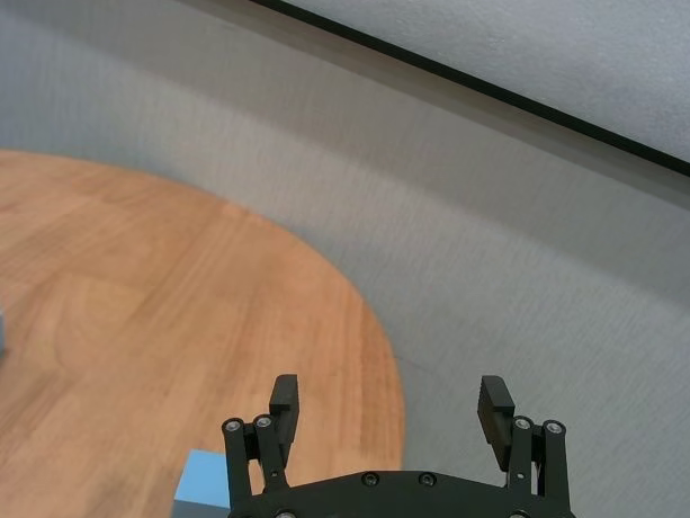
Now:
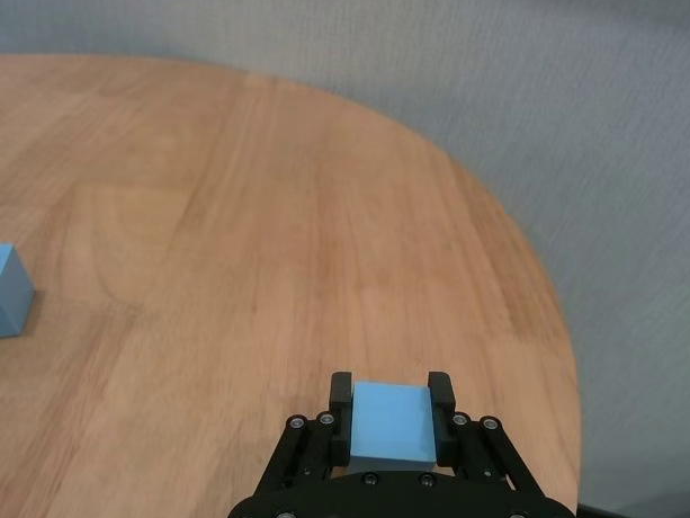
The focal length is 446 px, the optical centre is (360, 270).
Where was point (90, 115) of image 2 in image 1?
[90, 216]
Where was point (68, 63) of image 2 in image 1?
[86, 169]
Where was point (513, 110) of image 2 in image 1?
[427, 274]
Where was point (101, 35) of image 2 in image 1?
[120, 150]
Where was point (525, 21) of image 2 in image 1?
[438, 213]
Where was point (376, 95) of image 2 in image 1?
[324, 240]
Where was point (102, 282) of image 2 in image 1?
[57, 350]
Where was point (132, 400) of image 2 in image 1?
[50, 443]
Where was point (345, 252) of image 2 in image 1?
[251, 363]
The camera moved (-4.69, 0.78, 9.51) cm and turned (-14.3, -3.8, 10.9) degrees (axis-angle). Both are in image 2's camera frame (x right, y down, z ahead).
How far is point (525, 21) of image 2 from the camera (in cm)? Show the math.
Same point in image 1: (438, 213)
Lens distortion: small
With the camera's turn undone = (438, 213) rotated by (14.3, 3.8, -10.9) degrees = (451, 74)
Disparity in x = 451 - 525 = -74 px
Pixels from centre = 451 - 360 = 91 px
Depth = (focal length * move right - pixels from centre * move ahead) / disparity = (446 * (-4.69) - 91 * 9.51) / (-74) = (-2091.74 - 865.41) / (-74) = -2957.15 / (-74) = 40.0 cm
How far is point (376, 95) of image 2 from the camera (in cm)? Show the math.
Same point in image 1: (324, 240)
Lens distortion: small
With the camera's turn undone = (324, 240) rotated by (14.3, 3.8, -10.9) degrees = (336, 130)
Disparity in x = 336 - 376 = -40 px
Pixels from centre = 336 - 360 = -24 px
Depth = (focal length * move right - pixels from centre * move ahead) / disparity = (446 * (-4.69) - (-24) * 9.51) / (-40) = (-2091.74 - (-228.24)) / (-40) = -1863.5 / (-40) = 46.6 cm
